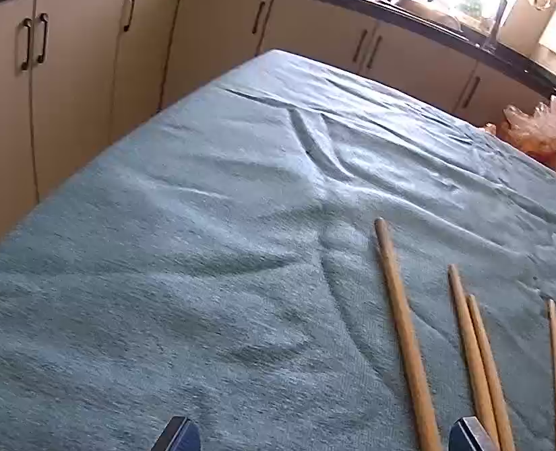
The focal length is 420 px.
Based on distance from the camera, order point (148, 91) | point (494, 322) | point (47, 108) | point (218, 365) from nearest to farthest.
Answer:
point (218, 365), point (494, 322), point (47, 108), point (148, 91)

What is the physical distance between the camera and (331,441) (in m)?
0.131

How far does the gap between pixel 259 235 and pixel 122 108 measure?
4.401 ft

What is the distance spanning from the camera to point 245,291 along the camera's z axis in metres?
0.180

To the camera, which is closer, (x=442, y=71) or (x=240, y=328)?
(x=240, y=328)

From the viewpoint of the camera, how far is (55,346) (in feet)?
0.440

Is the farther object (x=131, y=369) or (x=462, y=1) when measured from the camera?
(x=462, y=1)

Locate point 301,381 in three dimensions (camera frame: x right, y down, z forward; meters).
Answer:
(0.008, 0.059, 0.150)

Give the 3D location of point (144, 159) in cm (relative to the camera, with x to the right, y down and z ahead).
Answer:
(-8.2, -4.3, 24.6)

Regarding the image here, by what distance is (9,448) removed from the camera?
0.324 ft

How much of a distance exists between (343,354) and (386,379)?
0.070ft

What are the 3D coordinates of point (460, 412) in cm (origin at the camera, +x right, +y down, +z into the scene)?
(7.9, 7.9, 15.3)

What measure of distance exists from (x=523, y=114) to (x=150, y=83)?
131.6cm

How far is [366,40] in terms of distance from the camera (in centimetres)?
132.7

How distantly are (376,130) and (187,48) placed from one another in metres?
1.330

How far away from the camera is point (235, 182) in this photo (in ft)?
0.820

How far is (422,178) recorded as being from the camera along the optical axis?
0.332 metres

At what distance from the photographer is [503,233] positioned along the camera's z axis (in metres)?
0.301

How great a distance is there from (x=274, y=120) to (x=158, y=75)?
1.375m

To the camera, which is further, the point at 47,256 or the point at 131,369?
the point at 47,256

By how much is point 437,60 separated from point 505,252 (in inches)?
48.84

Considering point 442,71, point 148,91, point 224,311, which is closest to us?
point 224,311

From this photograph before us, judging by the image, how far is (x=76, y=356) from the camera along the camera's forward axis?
0.438 feet
